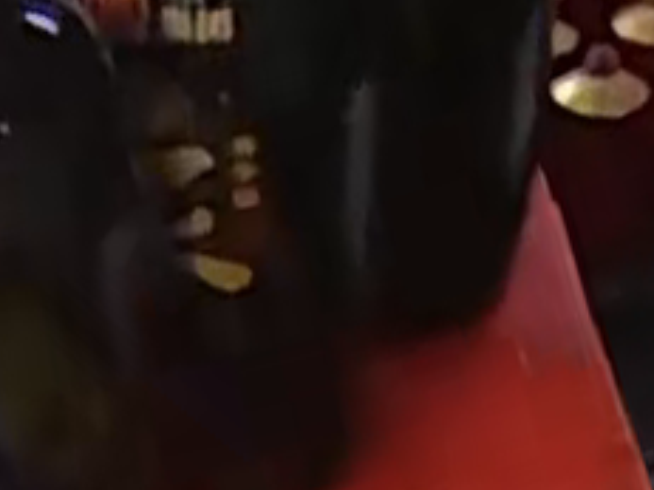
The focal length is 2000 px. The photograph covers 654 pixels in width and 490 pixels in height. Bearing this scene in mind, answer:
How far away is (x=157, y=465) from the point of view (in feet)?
1.70

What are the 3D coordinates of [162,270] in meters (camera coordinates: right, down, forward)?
(-0.040, 0.006, 0.487)

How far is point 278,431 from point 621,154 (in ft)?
3.90

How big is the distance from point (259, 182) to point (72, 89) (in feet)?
0.20

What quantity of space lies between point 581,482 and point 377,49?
142 millimetres

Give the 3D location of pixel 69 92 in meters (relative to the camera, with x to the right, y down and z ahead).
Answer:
(-0.056, -0.033, 0.432)

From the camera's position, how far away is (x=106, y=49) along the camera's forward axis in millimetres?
440

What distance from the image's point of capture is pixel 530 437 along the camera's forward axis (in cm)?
55.3

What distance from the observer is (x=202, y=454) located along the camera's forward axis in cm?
52.6

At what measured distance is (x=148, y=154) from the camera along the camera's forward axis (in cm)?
45.7

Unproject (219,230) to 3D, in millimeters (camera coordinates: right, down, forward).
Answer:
(-26, -3, 481)

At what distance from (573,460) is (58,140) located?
0.622 feet

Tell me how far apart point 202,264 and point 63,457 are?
6.8cm

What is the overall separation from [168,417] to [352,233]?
0.448ft

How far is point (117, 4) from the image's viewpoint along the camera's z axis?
1.473ft

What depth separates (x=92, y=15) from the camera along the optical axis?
0.44 metres

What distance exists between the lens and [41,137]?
0.41 meters

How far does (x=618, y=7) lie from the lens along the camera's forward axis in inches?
75.32
